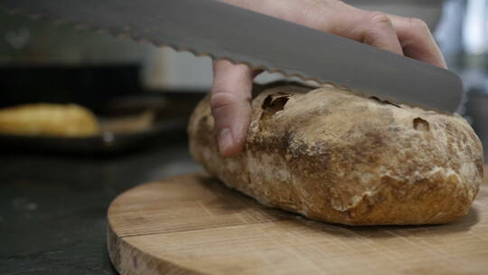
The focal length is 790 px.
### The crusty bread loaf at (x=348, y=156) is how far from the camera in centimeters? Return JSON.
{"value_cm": 55.8}

